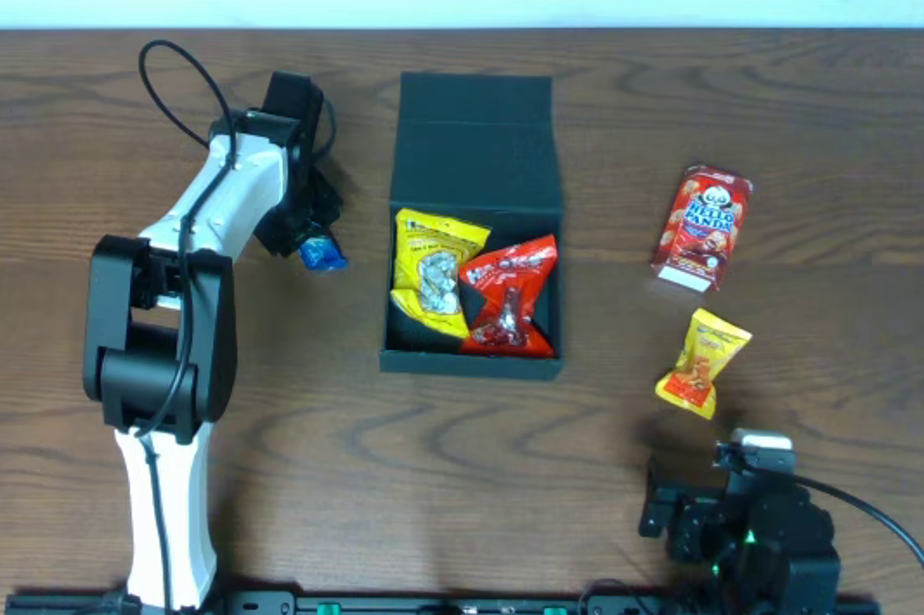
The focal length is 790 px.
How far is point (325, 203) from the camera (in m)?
0.881
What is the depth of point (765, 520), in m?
0.573
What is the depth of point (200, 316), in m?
0.535
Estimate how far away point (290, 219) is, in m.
0.840
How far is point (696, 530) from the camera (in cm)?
69.0
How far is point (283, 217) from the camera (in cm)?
83.3
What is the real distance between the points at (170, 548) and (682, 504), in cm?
43.1
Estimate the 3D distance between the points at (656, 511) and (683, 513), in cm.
3.1
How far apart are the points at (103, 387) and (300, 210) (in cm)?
33.7
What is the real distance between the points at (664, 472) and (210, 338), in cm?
43.3
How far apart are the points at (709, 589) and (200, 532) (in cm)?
44.6
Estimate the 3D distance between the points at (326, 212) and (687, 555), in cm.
50.1
